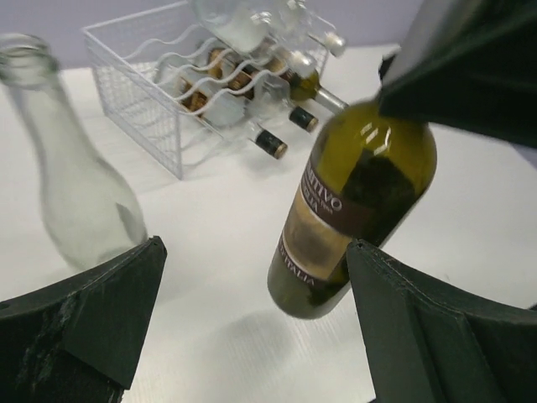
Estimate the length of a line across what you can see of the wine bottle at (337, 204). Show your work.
Actual size ≈ 7.0 cm
Edges: (302, 176), (384, 241)
Size in pixels = √((384 − 302)² + (241 − 176)²) = 105 px
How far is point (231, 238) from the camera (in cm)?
47.3
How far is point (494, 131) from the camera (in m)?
0.153
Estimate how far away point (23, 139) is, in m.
0.514
